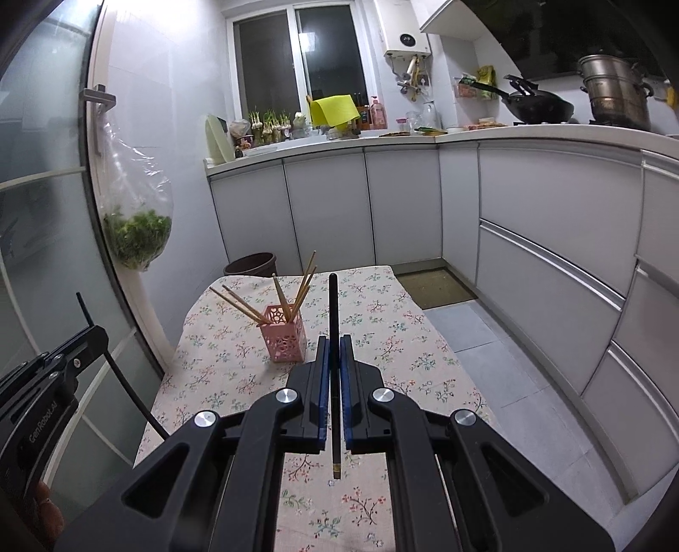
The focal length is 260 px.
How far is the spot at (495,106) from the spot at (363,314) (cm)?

Close to 160.2 centimeters.

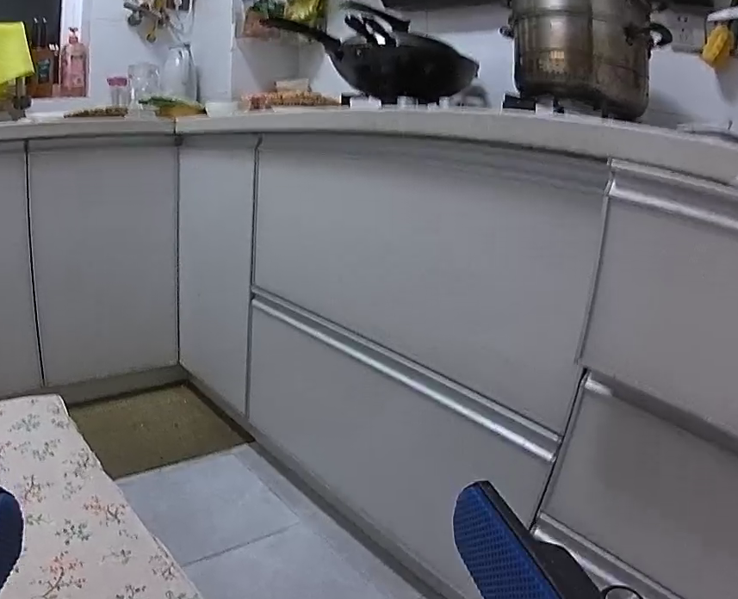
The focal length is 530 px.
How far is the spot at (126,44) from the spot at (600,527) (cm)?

Close to 189.6 centimeters.

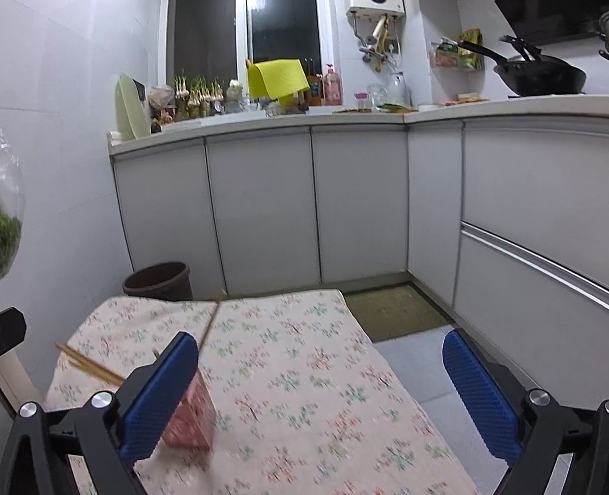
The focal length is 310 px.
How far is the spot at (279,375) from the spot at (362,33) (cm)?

Close to 176.4 centimeters.

